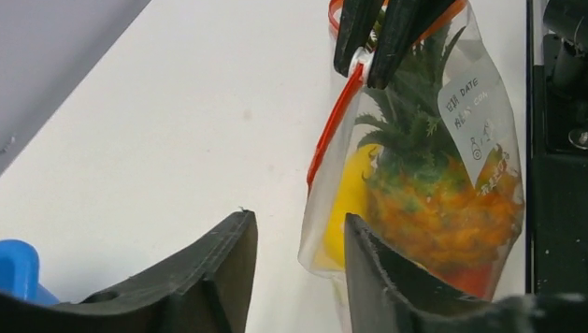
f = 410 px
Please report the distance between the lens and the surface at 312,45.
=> 63 centimeters
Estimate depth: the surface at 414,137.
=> 20 centimeters
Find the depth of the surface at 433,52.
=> 20 centimeters
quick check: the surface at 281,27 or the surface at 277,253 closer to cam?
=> the surface at 277,253
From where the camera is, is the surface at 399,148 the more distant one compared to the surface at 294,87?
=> no
